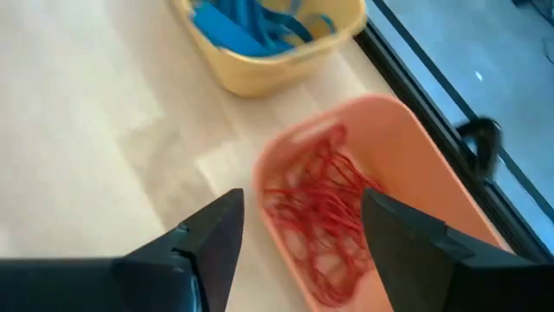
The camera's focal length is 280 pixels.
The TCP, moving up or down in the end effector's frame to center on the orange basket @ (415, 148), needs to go 22 mm down.
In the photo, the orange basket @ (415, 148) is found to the right of the gripper.
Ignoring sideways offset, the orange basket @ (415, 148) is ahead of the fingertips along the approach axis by 125 mm.
